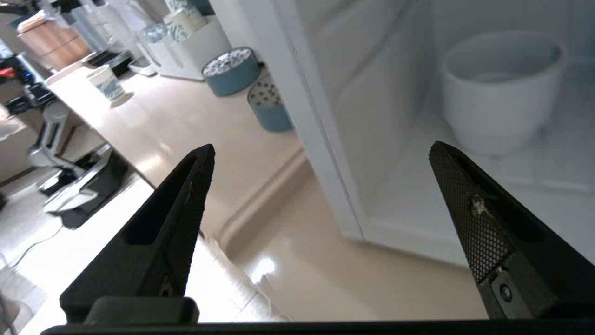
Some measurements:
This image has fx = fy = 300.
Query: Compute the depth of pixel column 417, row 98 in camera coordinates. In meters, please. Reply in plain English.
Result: The depth of pixel column 417, row 98 is 0.293 meters.
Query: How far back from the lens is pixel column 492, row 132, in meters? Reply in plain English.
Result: The z-distance from the camera to pixel column 492, row 132 is 0.238 meters.
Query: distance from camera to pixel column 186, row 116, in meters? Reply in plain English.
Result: In this image, the depth of pixel column 186, row 116 is roughly 0.718 meters.
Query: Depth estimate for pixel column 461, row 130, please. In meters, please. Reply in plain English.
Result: The distance from the camera to pixel column 461, row 130 comes out to 0.258 meters.
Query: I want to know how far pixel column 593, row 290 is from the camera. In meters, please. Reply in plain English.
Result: The depth of pixel column 593, row 290 is 0.063 meters.
